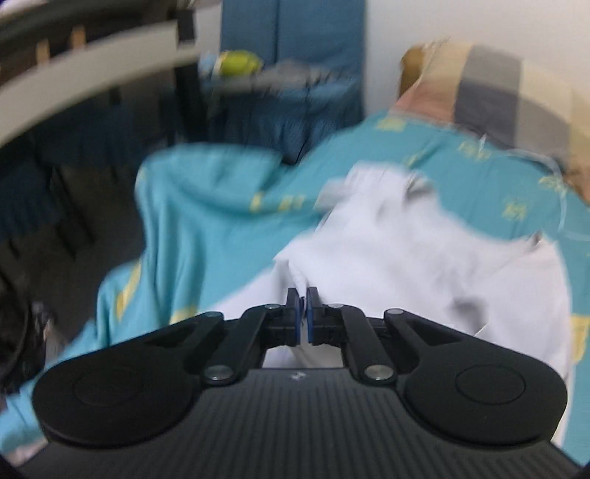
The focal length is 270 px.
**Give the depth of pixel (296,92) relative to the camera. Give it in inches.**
27.6 in.

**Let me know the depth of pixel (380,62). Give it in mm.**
888 mm.

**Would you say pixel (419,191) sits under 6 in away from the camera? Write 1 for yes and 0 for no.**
0

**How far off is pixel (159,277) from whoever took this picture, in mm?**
209 mm.

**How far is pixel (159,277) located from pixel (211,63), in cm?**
102.3 cm.

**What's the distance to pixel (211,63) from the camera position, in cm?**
91.3 cm.

